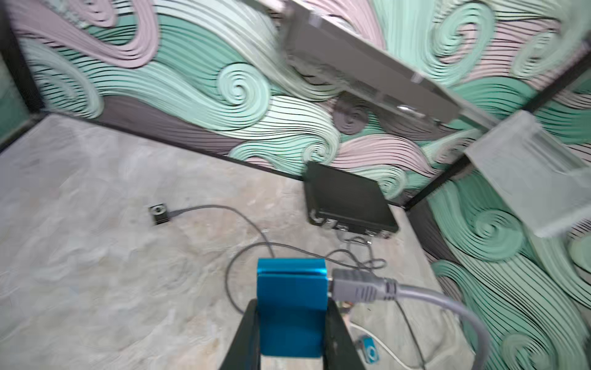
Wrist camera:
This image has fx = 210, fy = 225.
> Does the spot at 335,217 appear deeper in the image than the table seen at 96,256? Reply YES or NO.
YES
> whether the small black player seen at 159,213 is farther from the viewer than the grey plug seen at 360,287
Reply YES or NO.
YES
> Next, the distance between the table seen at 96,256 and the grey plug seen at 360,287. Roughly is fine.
Looks like 18 inches.
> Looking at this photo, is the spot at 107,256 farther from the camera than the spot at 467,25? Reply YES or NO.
NO
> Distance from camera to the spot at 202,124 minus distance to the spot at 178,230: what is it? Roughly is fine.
Around 5 inches deeper.
